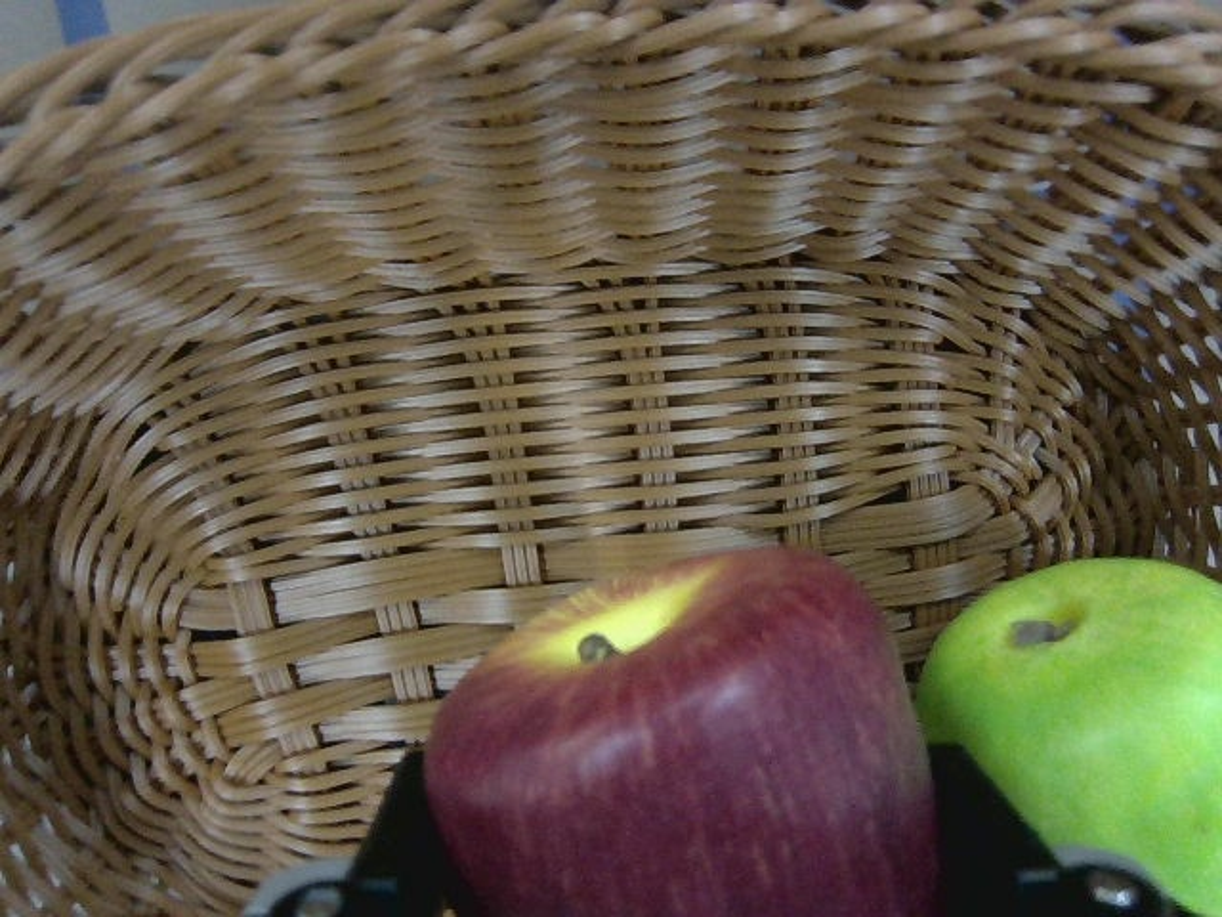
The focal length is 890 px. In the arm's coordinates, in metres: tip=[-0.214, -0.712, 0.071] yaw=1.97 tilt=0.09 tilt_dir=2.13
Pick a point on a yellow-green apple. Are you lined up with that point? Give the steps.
Yellow-green apple: pixel (1089, 709)
Spot straight below the gripper: (680, 778)
Gap right in the picture ≈ 0.077 m
Gap up in the picture ≈ 0.009 m
Picture right, in the arm's axes = (cos(yaw), sin(yaw)) = (cos(1.97), sin(1.97)) = (-0.389, 0.921)
Picture up, in the arm's axes = (-sin(yaw), cos(yaw)) = (-0.921, -0.389)
Move = gap right * picture right + gap up * picture up = 0.077 * (-0.389, 0.921) + 0.009 * (-0.921, -0.389) = (-0.038, 0.067) m
Goal = tip + move = (-0.214, -0.712) + (-0.038, 0.067) = (-0.252, -0.645) m
Distance to move = sqrt((-0.038)^2 + 0.067^2) = 0.077 m
Lined up (within 0.02 m)? 0.077 >= 0.02, so no
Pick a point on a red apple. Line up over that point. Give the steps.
Red apple: pixel (671, 784)
Spot straight below the gripper: (680, 778)
Gap right in the picture ≈ -0.007 m
Gap up in the picture ≈ 0.019 m
Picture right, in the arm's axes = (cos(yaw), sin(yaw)) = (cos(1.97), sin(1.97)) = (-0.389, 0.921)
Picture up, in the arm's axes = (-sin(yaw), cos(yaw)) = (-0.921, -0.389)
Move = gap right * picture right + gap up * picture up = -0.007 * (-0.389, 0.921) + 0.019 * (-0.921, -0.389) = (-0.015, -0.014) m
Goal = tip + move = (-0.214, -0.712) + (-0.015, -0.014) = (-0.229, -0.726) m
Distance to move = sqrt((-0.015)^2 + (-0.014)^2) = 0.021 m
Lined up already (within 0.02 m)? 0.021 >= 0.02, so no
